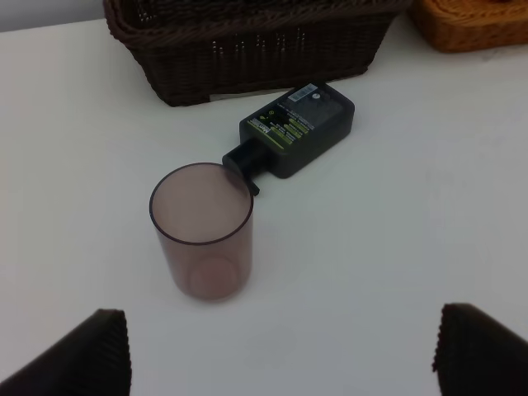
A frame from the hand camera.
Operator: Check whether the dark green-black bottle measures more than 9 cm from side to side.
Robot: Nope
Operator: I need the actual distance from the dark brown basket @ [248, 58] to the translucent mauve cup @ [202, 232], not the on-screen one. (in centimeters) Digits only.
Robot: 19.8
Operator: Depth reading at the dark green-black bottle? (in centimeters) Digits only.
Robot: 45.7
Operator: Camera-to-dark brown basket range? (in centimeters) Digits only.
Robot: 49.6
